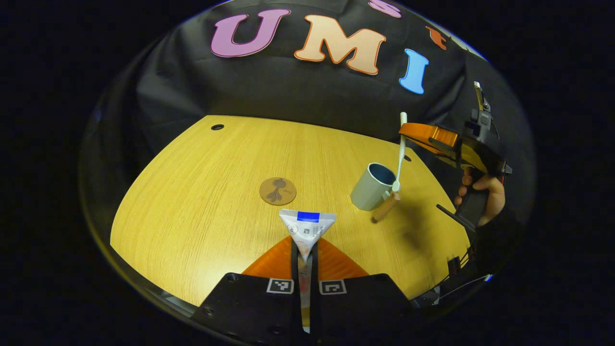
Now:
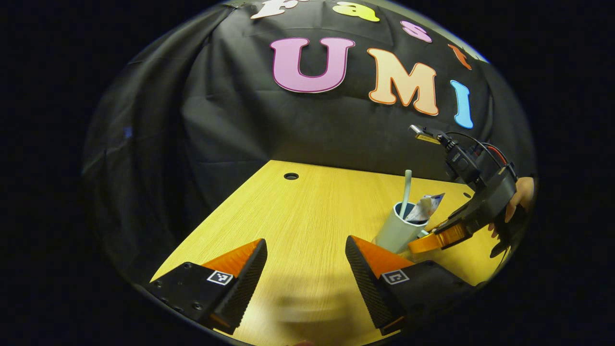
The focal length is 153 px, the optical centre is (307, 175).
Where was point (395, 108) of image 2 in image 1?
[324, 65]
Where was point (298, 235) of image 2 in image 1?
[203, 174]
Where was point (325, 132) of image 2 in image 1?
[250, 88]
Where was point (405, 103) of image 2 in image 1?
[336, 60]
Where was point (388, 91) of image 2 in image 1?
[317, 49]
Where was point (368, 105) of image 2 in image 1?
[295, 63]
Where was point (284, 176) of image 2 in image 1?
[212, 127]
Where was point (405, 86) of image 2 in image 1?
[339, 47]
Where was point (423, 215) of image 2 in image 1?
moved
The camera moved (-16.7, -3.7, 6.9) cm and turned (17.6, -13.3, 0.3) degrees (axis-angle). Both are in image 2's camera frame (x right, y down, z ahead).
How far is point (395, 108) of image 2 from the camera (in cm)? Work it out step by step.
In image 1: (324, 65)
Lens distortion: too large to triangulate
Depth by eye ≈ 48.0 cm
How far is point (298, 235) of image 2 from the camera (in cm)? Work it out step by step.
In image 1: (203, 174)
Lens distortion: too large to triangulate
Depth by eye ≈ 30.2 cm
